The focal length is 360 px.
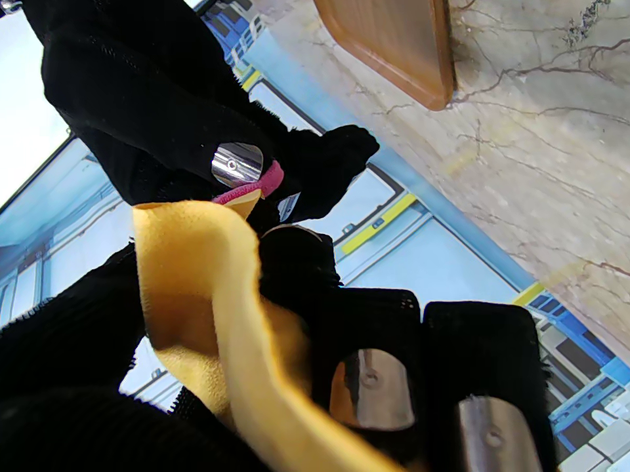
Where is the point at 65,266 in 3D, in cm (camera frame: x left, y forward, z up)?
(59.4, 81.2, -7.3)

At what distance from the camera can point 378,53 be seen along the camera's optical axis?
1.252 feet

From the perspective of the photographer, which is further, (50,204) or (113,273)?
(50,204)

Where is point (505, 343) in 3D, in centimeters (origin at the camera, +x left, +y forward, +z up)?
(-3.4, 6.5, -1.9)

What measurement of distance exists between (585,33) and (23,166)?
56.81 inches

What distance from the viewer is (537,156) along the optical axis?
283mm

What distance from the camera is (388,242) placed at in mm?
553

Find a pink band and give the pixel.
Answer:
(256, 185)

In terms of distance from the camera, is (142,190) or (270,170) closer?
(270,170)

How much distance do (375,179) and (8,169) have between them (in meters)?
1.30

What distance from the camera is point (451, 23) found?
10.40 inches

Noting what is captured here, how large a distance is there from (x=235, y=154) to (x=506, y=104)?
0.24 m

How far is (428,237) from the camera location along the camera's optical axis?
537mm

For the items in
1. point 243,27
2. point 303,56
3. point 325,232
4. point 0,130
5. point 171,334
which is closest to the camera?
point 171,334

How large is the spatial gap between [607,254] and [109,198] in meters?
0.96

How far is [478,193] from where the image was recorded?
0.43 meters

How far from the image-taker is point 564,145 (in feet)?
0.82

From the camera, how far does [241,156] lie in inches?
4.36
